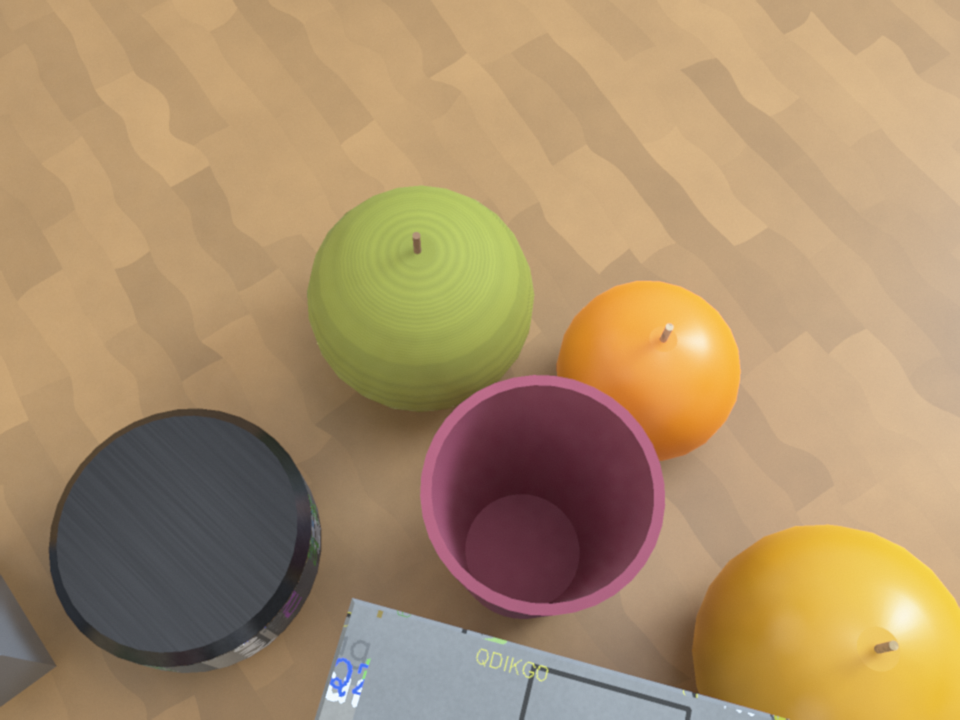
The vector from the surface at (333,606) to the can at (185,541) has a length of 5.9 cm.
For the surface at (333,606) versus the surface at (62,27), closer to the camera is the surface at (333,606).
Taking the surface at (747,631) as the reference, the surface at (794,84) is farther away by 14.7 cm.
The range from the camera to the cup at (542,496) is 35.4 cm.
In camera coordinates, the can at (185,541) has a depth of 31.7 cm.
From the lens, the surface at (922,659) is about 27.0 cm away.
